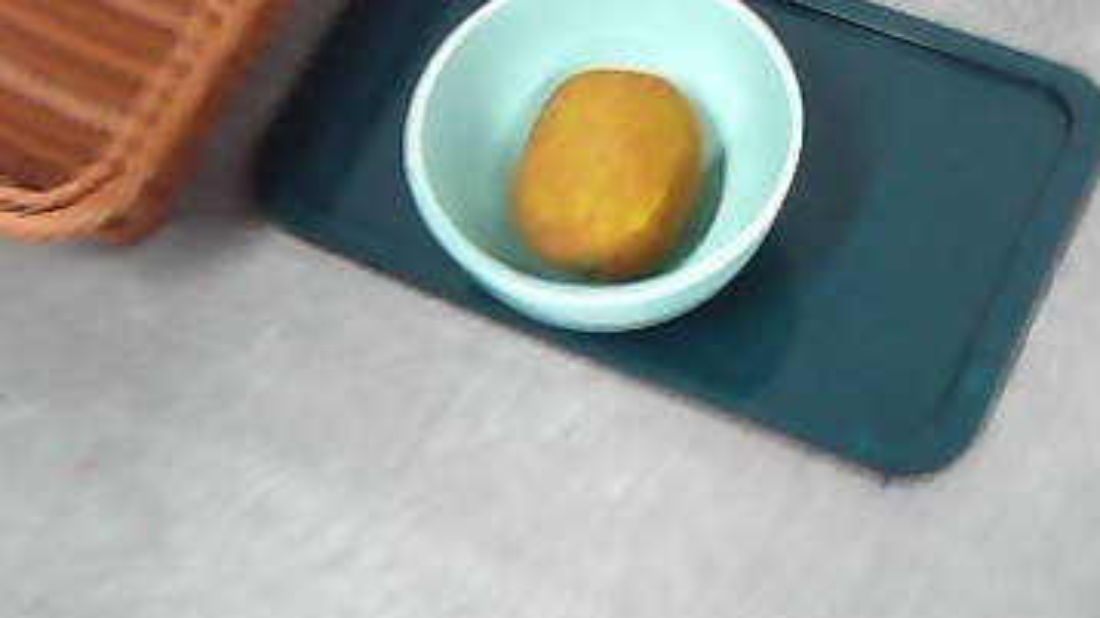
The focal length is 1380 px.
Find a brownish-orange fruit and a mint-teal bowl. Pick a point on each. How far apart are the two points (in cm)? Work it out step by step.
Brownish-orange fruit: pixel (606, 176), depth ≈ 42.6 cm
Mint-teal bowl: pixel (628, 16), depth ≈ 44.9 cm
Offset in the image plane ≈ 5.7 cm
Depth offset = 44.9 - 42.6 = 2.3 cm
Distance = √(offset in the image plane² + depth offset²) = √(5.7² + 2.3²) = 6.1 cm
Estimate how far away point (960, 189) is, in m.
0.466
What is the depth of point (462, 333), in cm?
46.8
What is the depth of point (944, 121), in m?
0.475
